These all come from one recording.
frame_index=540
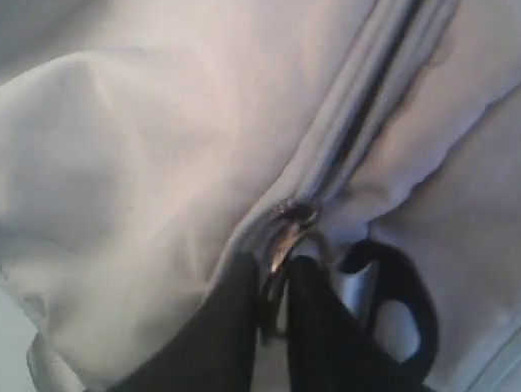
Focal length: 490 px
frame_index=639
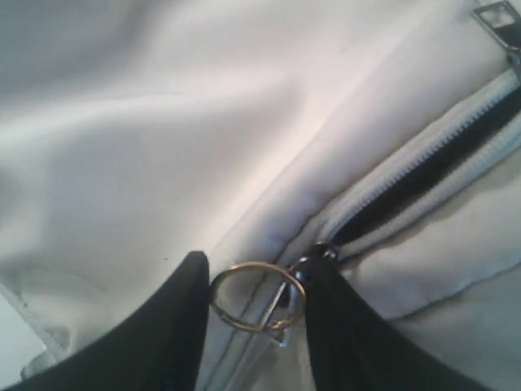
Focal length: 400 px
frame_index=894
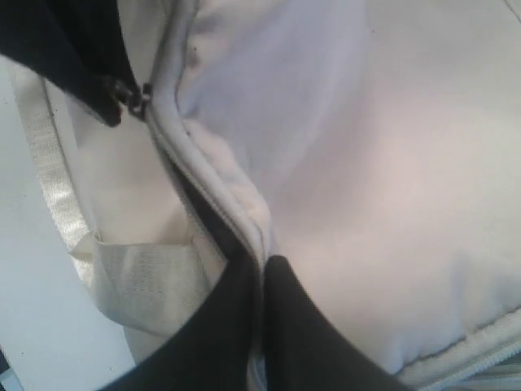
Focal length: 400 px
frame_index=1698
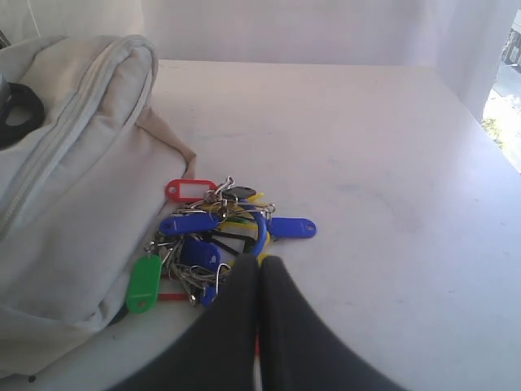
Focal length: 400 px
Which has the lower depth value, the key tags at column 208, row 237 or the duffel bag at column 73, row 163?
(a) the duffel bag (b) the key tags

(a) the duffel bag

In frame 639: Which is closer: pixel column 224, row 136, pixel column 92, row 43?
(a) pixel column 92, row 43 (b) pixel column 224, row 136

(b) pixel column 224, row 136

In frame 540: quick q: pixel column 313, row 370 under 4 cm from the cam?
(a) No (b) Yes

(a) No

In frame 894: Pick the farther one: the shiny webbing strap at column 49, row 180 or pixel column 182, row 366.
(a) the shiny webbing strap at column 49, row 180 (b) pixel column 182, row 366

(a) the shiny webbing strap at column 49, row 180

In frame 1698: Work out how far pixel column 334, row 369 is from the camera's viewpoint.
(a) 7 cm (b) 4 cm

(a) 7 cm

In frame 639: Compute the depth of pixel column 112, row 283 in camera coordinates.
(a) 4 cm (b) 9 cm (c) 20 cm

(c) 20 cm

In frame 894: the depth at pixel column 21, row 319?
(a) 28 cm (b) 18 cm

(a) 28 cm

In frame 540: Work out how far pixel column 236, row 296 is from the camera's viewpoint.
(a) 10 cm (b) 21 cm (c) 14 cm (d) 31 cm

(a) 10 cm

